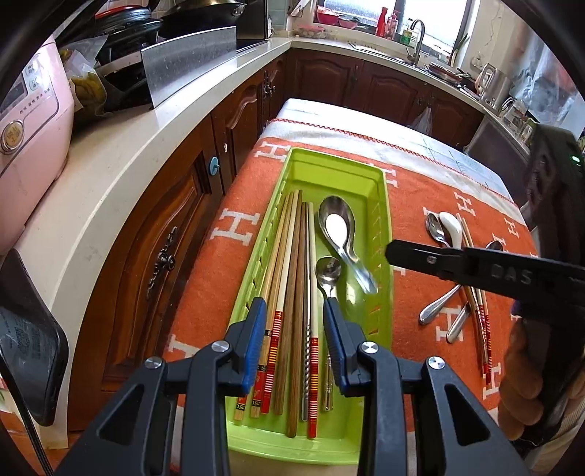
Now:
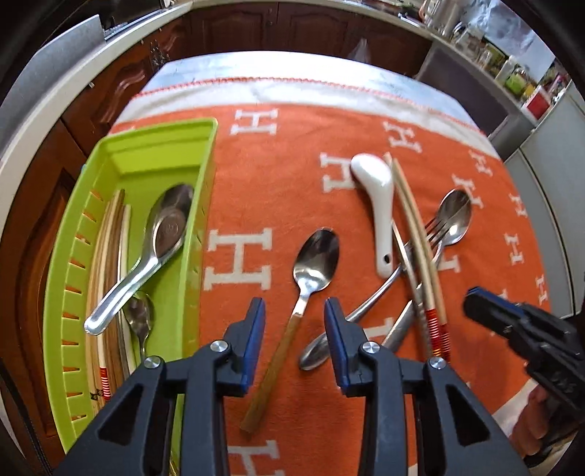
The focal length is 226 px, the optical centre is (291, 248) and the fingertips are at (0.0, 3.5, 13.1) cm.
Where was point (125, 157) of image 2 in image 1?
[302, 168]
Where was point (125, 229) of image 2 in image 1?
[311, 219]
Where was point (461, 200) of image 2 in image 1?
[497, 248]
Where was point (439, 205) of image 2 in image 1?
[485, 249]
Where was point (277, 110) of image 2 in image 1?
[394, 170]
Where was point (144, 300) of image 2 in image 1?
[337, 264]
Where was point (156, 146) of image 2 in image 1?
[331, 170]
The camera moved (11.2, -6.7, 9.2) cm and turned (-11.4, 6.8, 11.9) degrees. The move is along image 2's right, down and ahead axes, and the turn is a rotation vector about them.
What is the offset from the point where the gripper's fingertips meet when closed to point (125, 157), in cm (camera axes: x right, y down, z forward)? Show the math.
Match in image 1: (302, 168)
Lens distortion: too large to triangulate
Depth by eye: about 15.1 cm
Right of the camera: about -15.0 cm
Down from the camera: about -8.2 cm
Offset = (right, down, depth) - fingertips = (-15.0, -8.2, 15.1) - (0.0, 3.5, 13.1) = (-15.0, -11.7, 2.0) cm
Is that point where the fingertips would close? no
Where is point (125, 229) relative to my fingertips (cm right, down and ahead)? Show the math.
Match in image 1: (311, 219)
Lens distortion: too large to triangulate
Depth by eye: about 14.2 cm
Right of the camera: about -13.1 cm
Down from the camera: about -1.5 cm
Offset = (right, down, depth) - fingertips = (-13.1, -1.5, 14.2) - (0.0, 3.5, 13.1) = (-13.1, -5.0, 1.1) cm
Is that point where the fingertips would close? no
